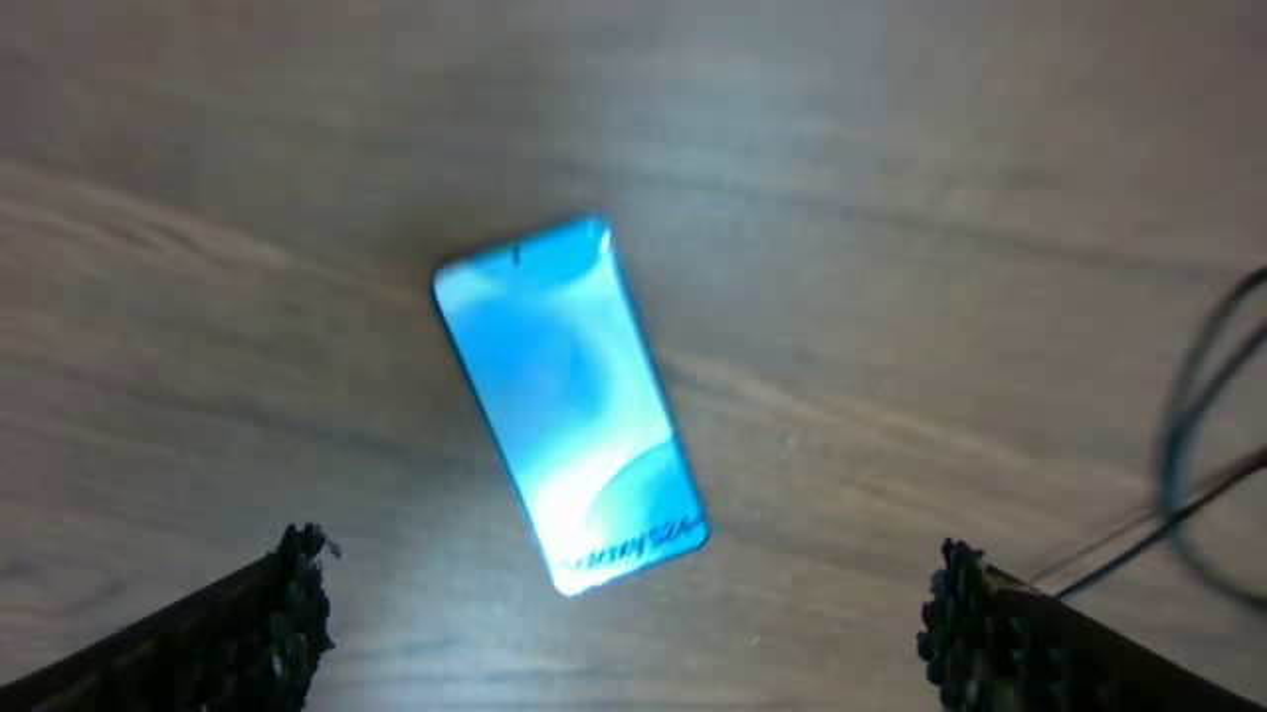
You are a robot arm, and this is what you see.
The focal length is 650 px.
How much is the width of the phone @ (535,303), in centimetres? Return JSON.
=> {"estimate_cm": 7.2}
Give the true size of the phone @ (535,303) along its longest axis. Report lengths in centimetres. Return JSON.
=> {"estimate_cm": 15.2}
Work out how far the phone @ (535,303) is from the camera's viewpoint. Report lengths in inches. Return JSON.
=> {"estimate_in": 10.1}
